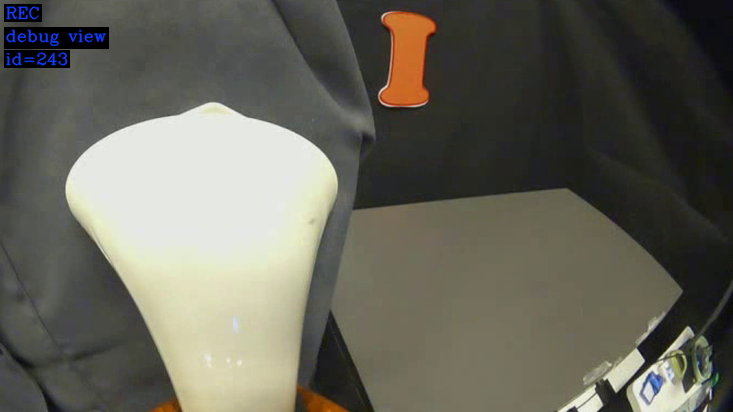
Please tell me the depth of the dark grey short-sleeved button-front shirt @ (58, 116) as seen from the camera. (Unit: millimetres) The dark grey short-sleeved button-front shirt @ (58, 116) sits about 107 mm away.
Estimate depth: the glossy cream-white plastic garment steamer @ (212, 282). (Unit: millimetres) Maybe 97 mm.
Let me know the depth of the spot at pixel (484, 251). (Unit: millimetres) Maybe 400 mm.
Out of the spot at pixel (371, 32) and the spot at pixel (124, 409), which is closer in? That's the spot at pixel (124, 409).
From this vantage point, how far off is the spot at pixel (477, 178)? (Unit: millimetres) About 1247 mm from the camera.
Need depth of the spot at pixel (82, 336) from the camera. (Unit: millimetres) Roughly 144 mm from the viewpoint.
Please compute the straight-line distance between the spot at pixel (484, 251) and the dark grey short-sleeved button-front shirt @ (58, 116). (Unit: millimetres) approx 409 mm
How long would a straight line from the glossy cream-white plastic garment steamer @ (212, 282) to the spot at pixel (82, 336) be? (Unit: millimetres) Best guess: 136 mm.
